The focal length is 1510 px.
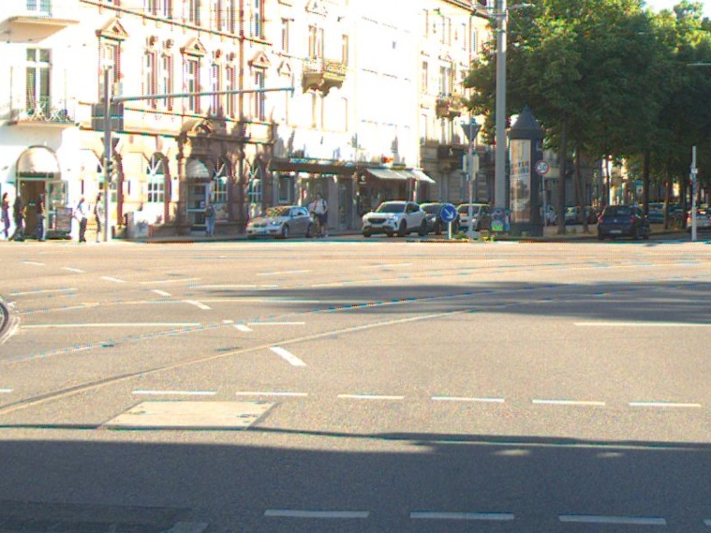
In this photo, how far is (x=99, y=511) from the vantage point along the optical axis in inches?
279

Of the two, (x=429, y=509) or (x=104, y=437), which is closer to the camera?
(x=429, y=509)

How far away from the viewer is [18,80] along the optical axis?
58.7m

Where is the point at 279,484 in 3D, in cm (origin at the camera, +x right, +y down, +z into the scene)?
(-37, 105, 777)

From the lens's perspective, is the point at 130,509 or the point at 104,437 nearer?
the point at 130,509

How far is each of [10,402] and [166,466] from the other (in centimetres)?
278

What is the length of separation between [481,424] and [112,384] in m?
3.23

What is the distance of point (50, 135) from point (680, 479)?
53.6 m

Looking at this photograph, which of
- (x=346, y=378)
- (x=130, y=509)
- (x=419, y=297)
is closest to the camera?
(x=130, y=509)

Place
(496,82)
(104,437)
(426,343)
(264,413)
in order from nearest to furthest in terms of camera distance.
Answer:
1. (104,437)
2. (264,413)
3. (426,343)
4. (496,82)

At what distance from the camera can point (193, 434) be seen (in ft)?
29.6

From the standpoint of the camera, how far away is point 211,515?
23.1ft

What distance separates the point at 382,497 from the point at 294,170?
237ft

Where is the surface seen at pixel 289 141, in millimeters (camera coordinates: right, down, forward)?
(-3338, -6117, 78678)

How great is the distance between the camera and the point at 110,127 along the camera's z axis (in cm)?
5894

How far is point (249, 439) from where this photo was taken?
8863mm

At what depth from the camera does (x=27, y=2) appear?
58.8m

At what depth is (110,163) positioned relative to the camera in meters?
58.7

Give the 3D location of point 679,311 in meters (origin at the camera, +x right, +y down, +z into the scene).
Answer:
(3.97, 0.53, 18.30)

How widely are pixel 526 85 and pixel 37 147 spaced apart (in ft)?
71.3

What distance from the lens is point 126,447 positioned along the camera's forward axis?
870cm

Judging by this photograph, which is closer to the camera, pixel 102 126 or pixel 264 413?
pixel 264 413

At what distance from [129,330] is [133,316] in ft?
5.14
